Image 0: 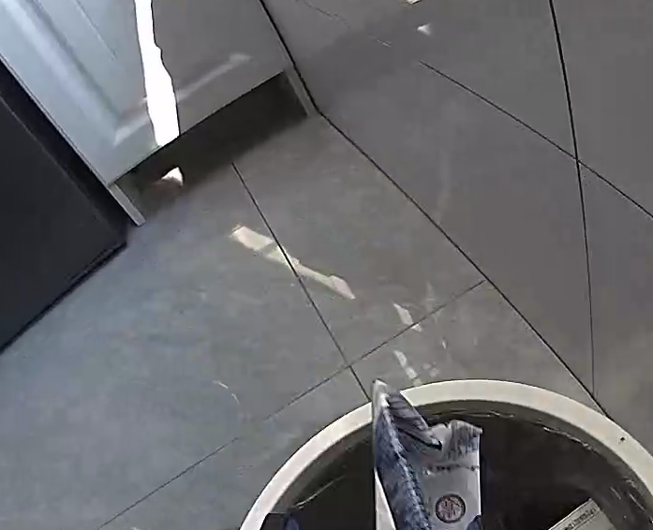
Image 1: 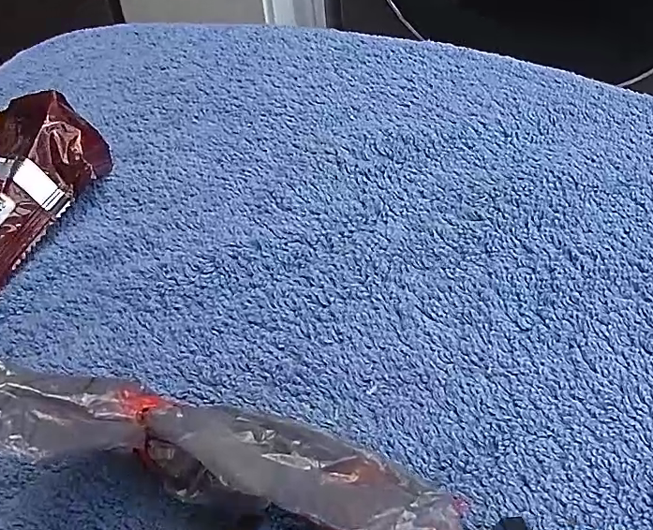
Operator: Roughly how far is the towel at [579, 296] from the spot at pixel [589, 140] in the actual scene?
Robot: 8.9 cm.
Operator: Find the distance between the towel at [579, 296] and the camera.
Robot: 16.1 cm.
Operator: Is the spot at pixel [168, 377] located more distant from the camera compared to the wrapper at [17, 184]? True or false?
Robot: False.
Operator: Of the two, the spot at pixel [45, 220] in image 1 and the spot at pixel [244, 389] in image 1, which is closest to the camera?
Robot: The spot at pixel [244, 389] in image 1.
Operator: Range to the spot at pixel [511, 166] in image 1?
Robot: 20.4 cm.
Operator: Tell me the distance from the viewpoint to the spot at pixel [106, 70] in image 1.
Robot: 31.5 cm.
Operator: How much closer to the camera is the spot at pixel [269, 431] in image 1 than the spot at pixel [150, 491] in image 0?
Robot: 55.9 cm.
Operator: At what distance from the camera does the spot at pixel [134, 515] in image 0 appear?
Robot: 65.3 cm.
